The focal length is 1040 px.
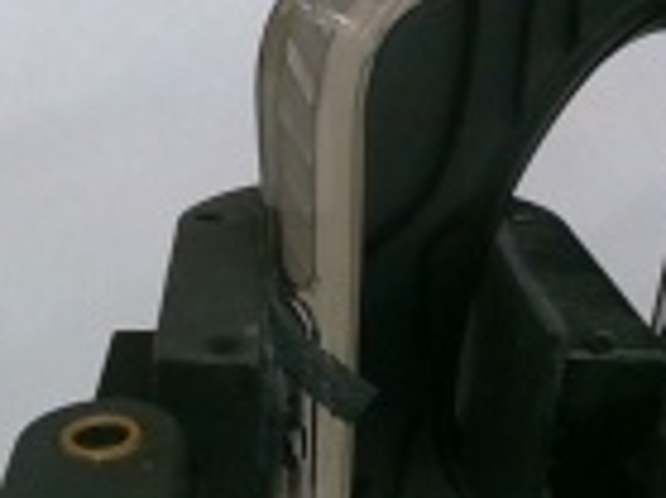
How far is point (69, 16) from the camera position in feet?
1.241

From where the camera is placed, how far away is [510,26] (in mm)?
84

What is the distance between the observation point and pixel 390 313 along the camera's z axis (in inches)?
3.39

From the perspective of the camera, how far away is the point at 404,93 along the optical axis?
79mm

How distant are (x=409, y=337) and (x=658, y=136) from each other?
15.73 inches

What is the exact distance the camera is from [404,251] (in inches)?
3.35

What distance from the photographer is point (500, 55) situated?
84 millimetres

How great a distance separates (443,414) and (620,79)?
1.346 ft

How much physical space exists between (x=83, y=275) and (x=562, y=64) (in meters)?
0.244

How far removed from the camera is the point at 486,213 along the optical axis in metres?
0.090

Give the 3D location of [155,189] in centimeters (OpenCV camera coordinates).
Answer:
(-5.9, -2.0, 34.5)

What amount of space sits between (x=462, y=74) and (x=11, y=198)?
0.263 meters

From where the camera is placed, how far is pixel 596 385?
0.255ft

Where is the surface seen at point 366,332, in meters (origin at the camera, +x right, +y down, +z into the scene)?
(0.003, 0.007, 0.085)

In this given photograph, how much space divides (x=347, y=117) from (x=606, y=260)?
0.339 metres

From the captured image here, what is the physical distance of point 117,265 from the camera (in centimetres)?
32.0

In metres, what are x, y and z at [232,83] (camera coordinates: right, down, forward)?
(-0.038, -0.062, 0.388)
